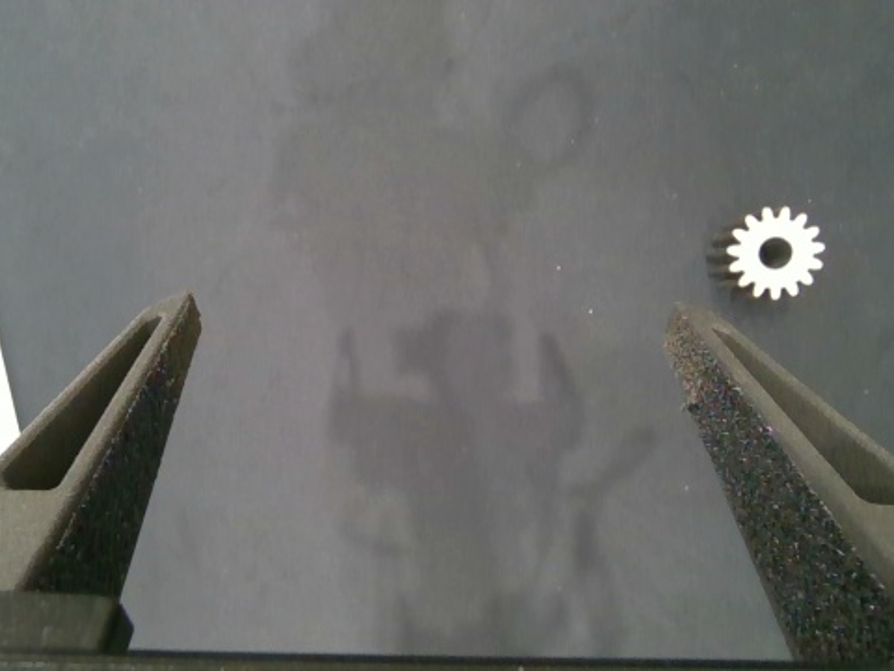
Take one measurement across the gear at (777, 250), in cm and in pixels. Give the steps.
Actual span ≈ 4.1 cm
Opposite edges: (736, 284), (807, 227)
Span in pixels = √((807 − 736)² + (284 − 227)²) = 91 px
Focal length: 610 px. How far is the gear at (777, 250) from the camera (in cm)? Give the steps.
Depth = focal length × actual span / span in pixels = 610 × 4.1 / 91 = 27.5 cm
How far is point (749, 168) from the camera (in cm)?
30.3
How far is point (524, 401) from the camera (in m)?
0.32
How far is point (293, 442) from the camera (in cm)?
33.9
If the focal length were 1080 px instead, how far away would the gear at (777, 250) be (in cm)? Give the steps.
Depth = focal length × actual span / span in pixels = 1080 × 4.1 / 91 = 48.7 cm
